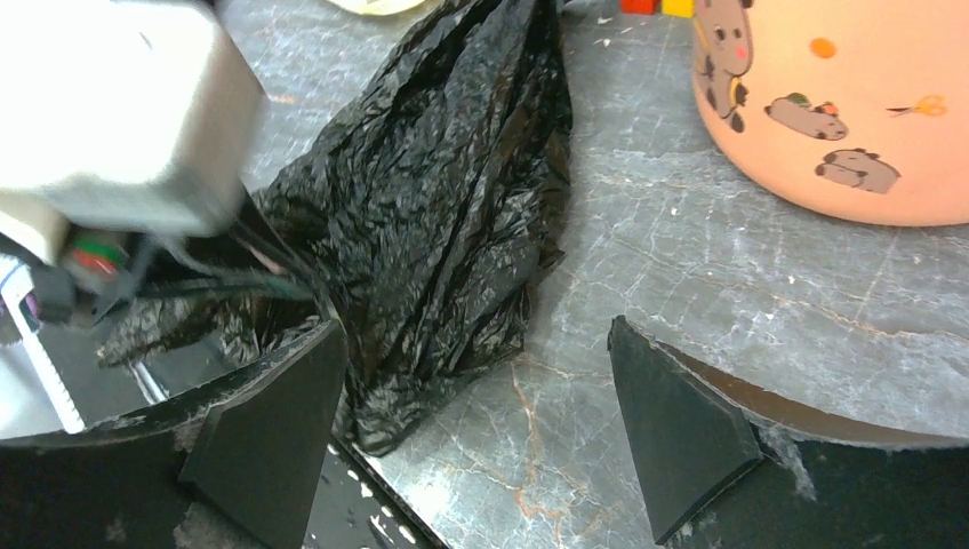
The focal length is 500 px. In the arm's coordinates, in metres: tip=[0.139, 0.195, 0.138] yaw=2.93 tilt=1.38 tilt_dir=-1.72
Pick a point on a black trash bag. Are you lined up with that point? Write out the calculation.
Black trash bag: pixel (418, 203)
Where the gripper would land if it went straight down: (549, 418)
Error right in the image ≈ -0.053 m
Error up in the image ≈ 0.103 m
Image right, in the arm's axes = (cos(yaw), sin(yaw)) = (cos(2.93), sin(2.93)) = (-0.978, 0.210)
Image up, in the arm's axes = (-sin(yaw), cos(yaw)) = (-0.210, -0.978)
Move = error right × image right + error up × image up = -0.053 × (-0.978, 0.210) + 0.103 × (-0.210, -0.978) = (0.030, -0.112) m
Target = tip + move = (0.139, 0.195) + (0.030, -0.112) = (0.169, 0.083) m
Distance to move = √(0.030² + (-0.112)²) = 0.116 m
Lined up (within 0.02 m)? 0.116 ≥ 0.02, so no
